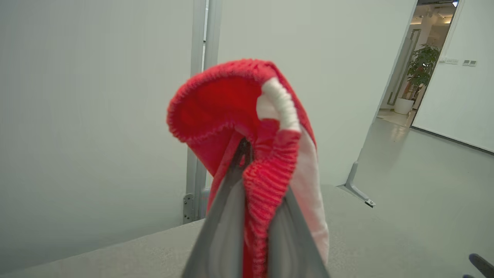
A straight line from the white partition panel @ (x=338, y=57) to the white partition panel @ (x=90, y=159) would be 0.984 m long.
